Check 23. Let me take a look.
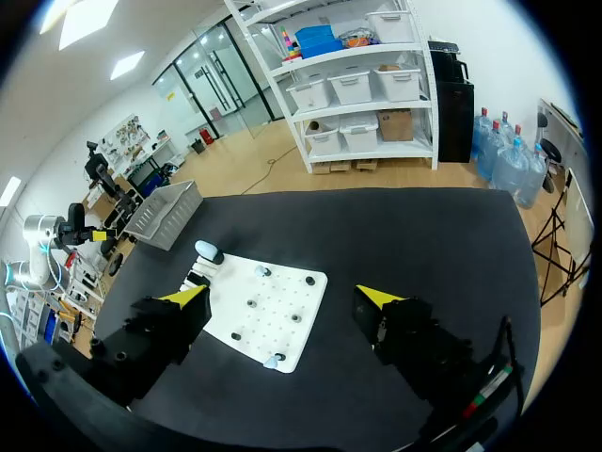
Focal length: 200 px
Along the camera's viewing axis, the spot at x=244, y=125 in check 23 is 382.7 cm out.
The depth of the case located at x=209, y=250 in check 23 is 35.8 cm.
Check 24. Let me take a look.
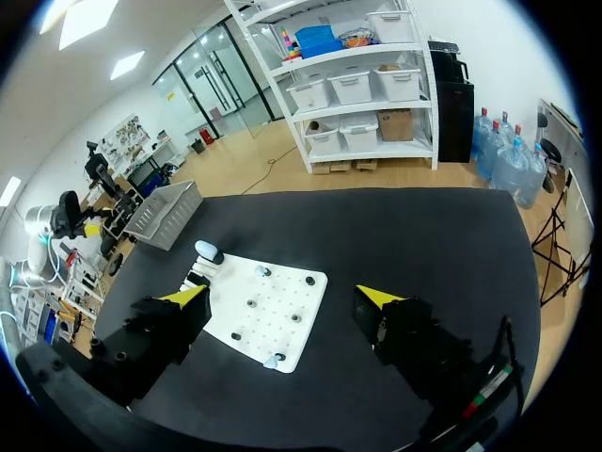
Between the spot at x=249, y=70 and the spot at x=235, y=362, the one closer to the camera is the spot at x=235, y=362.
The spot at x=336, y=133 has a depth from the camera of 144.9 cm.
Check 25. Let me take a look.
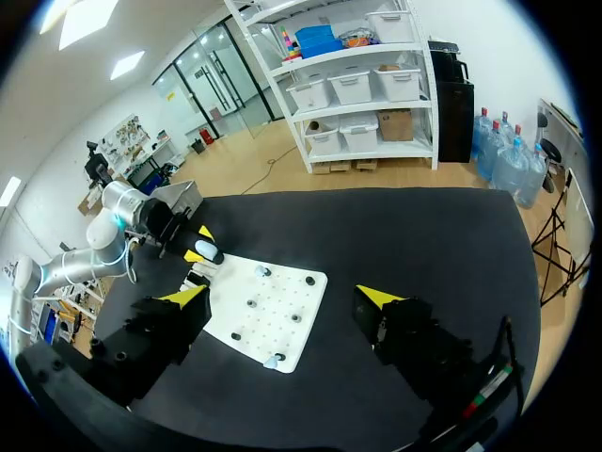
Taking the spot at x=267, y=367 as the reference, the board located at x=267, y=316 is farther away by 7.0 cm.
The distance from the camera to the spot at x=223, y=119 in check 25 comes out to 381.1 cm.
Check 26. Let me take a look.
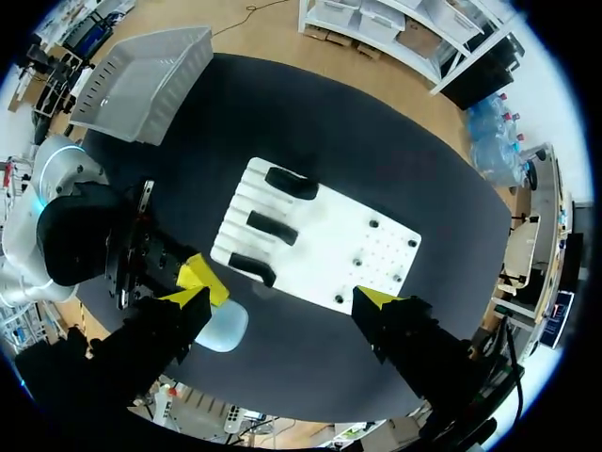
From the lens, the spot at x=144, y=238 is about 12.0 cm away.
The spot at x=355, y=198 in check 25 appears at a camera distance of 37.6 cm.
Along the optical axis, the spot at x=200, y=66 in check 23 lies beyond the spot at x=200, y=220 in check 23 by 234.4 cm.
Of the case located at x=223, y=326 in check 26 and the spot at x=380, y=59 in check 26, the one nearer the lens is the case located at x=223, y=326 in check 26.
